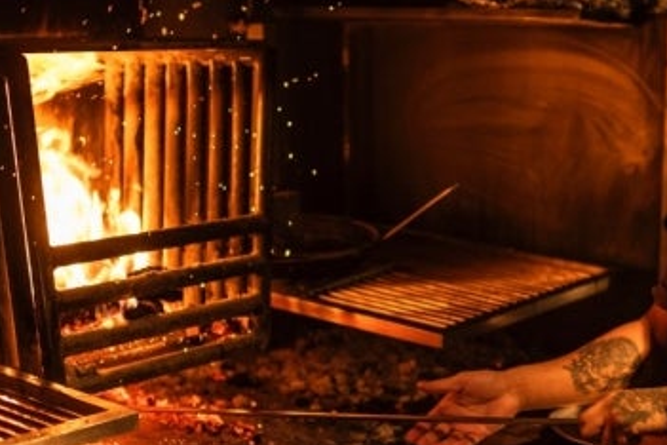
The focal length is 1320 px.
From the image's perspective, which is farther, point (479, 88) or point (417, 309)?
point (479, 88)

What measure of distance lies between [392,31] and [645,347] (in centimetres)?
189

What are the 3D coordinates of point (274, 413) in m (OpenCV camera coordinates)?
(-0.15, 0.48, 3.29)

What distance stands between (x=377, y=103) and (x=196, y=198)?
1.60m

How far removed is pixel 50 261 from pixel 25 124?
1.14 ft

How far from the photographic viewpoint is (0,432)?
2.60 m

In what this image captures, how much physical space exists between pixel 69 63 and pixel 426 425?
58.5 inches

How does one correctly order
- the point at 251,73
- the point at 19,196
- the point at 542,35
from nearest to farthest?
the point at 19,196 < the point at 251,73 < the point at 542,35

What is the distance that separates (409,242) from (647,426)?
6.69ft

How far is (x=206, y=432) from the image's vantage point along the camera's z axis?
3.95 m

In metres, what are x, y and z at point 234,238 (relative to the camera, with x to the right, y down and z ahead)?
(-0.29, 0.05, 3.93)

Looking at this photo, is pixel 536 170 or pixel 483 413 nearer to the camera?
pixel 483 413

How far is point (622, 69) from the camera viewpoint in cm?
461

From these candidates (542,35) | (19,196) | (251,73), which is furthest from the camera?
(542,35)

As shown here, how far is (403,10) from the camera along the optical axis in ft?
15.2

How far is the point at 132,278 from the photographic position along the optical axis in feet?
11.8

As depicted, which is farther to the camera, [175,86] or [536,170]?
[536,170]

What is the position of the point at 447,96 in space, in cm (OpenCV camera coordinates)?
(45, -49, 515)

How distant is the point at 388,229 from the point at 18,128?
85.9 inches

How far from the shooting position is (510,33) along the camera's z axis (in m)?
4.94

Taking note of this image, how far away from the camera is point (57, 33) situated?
4030 millimetres

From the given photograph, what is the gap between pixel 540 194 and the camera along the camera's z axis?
4951mm

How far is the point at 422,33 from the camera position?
17.0ft
